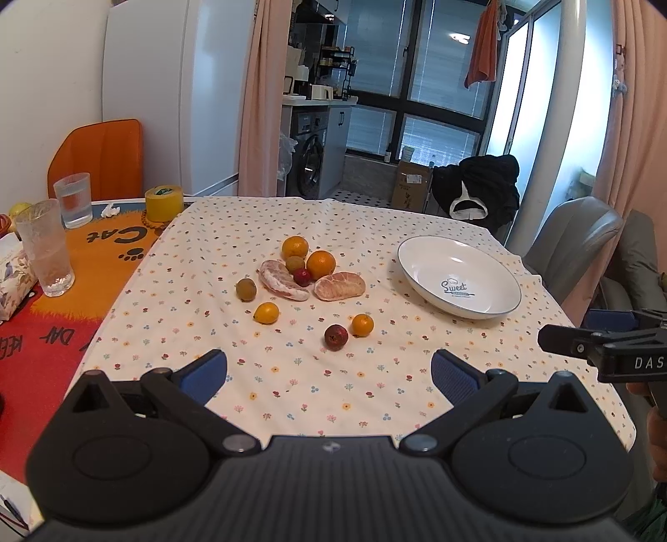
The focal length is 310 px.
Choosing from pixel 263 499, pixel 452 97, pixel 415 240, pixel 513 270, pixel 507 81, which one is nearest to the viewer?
pixel 263 499

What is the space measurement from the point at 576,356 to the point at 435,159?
2972 millimetres

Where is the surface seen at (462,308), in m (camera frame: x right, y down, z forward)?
(0.163, 0.037, 0.361)

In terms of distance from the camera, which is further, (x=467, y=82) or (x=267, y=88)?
(x=467, y=82)

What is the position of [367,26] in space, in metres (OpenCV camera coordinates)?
(0.359, -2.424, 2.243)

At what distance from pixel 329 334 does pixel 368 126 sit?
2.898 metres

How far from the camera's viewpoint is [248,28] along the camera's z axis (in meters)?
0.921

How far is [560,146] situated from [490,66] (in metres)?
1.002

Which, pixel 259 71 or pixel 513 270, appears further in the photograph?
pixel 259 71

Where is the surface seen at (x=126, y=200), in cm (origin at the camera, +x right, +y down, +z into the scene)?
(-47.8, -18.3, 59.9)

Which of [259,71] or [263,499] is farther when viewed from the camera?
[259,71]

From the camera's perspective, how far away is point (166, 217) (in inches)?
20.63

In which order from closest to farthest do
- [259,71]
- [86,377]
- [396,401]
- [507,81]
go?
[86,377], [396,401], [259,71], [507,81]

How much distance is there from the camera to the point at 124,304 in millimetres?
324

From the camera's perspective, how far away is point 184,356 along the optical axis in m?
0.288

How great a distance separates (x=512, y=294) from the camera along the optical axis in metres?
0.419

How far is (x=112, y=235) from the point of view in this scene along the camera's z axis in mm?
466

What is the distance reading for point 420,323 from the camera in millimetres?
381

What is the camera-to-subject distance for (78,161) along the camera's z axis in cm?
83.2

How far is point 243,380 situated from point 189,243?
25.7cm

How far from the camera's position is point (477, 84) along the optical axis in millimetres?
2178

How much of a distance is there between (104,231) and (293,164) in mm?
1420

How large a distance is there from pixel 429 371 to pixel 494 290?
0.223 meters
